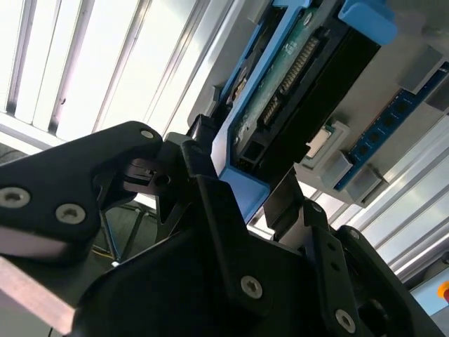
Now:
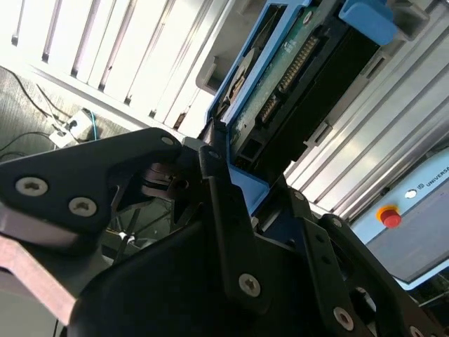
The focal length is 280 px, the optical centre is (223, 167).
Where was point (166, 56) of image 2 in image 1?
[144, 83]
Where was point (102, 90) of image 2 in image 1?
[54, 133]
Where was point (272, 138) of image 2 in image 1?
moved
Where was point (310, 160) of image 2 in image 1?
[351, 216]
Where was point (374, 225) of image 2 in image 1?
[436, 300]
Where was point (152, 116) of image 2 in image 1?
hidden
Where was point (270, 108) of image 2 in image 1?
moved
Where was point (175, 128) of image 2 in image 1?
hidden
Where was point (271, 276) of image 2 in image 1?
on the gripper
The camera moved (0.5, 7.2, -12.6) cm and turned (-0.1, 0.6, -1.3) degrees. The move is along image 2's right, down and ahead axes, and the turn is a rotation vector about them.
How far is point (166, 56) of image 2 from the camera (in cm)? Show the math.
Same point in image 1: (144, 83)
Lens distortion: small
Corrected for the turn = (144, 83) rotated by (0.1, -0.6, 1.3) degrees = (143, 80)
Shift in y = 80 − 56 = 24 px
Pixels from centre = 80 − 167 = -87 px
Depth = (focal length × move down − pixels from centre × move ahead) / shift = (280 × 7.2 − (-87) × (-12.6)) / 24 = (2016 − 1096.2) / 24 = 919.8 / 24 = 38.3 cm
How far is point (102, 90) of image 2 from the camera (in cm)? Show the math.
Same point in image 1: (54, 133)
Lens distortion: small
Corrected for the turn = (54, 133) rotated by (0.1, -0.6, 1.3) degrees = (51, 128)
Shift in x = 51 − 102 = -51 px
Pixels from centre = 51 − 223 = -172 px
Depth = (focal length × move right − pixels from centre × move ahead) / shift = (280 × 0.5 − (-172) × (-12.6)) / (-51) = (140 − 2167.2) / (-51) = -2027.2 / (-51) = 39.7 cm
